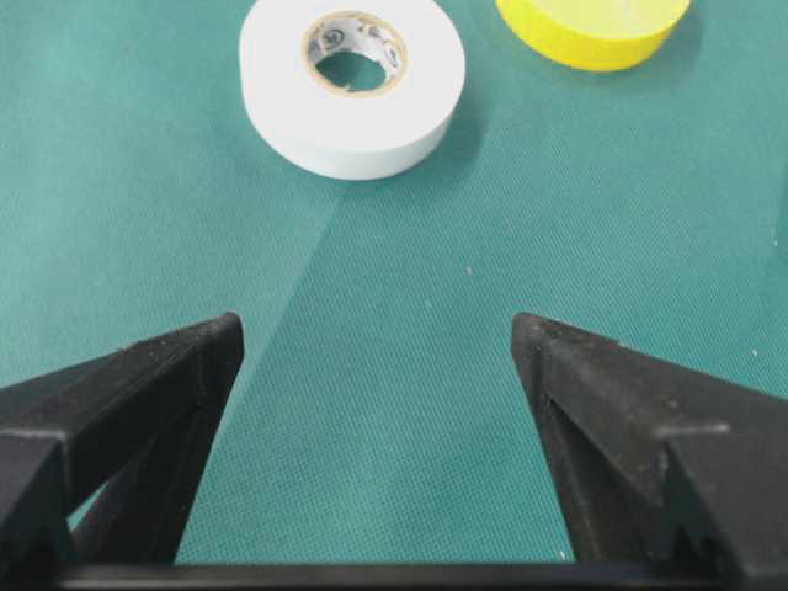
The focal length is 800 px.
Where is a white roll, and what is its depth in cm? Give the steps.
Location: (335, 132)
Opposite edges: (243, 89), (462, 89)
Size in the image = 462 - 243 = 219 px
Physical size ≈ 7.4 cm
Depth = focal length × physical size / size in the image = 800 × 7.4 / 219 = 27.0 cm
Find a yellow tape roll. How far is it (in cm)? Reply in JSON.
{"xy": [597, 36], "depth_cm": 29.2}
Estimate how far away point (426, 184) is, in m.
0.281
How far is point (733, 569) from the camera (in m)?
0.078
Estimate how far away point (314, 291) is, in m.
0.259
